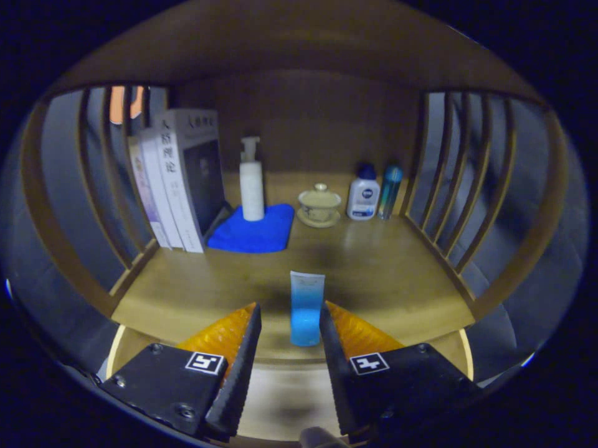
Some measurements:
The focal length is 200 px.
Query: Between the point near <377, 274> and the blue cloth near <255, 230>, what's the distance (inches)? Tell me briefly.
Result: Close to 8.7 inches.
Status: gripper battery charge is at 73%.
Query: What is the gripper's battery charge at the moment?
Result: The gripper's battery charge is at 73%.
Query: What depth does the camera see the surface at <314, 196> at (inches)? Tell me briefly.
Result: I'd estimate 14.6 inches.
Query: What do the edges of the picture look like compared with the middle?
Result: Dark and curved, like a fisheye view
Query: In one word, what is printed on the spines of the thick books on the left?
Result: Characters
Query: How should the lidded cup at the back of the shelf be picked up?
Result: Gently, keeping the lid steady
